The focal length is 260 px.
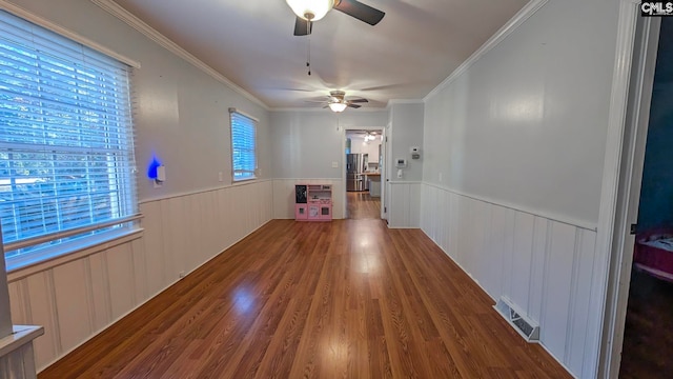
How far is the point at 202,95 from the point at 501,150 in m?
3.52

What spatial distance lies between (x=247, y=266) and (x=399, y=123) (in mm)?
3759

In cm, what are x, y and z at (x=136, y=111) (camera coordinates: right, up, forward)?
(-180, 70, 234)

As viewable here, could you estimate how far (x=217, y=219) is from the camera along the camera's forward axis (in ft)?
12.3

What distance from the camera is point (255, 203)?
521 centimetres

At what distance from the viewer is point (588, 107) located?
1.56 metres

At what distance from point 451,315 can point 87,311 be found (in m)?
2.89

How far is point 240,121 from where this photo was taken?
4.62 metres

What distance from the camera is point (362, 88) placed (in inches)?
171

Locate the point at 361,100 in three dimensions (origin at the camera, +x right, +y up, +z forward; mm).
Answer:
(420, 1511, 4434)

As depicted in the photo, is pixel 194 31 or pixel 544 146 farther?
pixel 194 31

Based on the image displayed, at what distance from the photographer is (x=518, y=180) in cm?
220

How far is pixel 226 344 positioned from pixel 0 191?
1.65m

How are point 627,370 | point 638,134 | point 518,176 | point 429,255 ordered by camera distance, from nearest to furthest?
point 638,134 < point 627,370 < point 518,176 < point 429,255

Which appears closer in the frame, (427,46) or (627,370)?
(627,370)

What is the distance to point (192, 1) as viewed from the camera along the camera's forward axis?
2047 mm

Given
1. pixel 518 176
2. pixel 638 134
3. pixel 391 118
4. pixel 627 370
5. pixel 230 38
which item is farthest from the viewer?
pixel 391 118

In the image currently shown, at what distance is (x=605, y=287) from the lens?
1455mm

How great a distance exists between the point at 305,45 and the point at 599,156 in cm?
260

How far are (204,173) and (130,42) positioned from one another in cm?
158

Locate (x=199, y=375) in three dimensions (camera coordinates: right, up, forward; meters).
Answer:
(-0.87, -1.17, 1.65)

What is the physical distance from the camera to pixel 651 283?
7.21ft

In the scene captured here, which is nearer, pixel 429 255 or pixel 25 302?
pixel 25 302
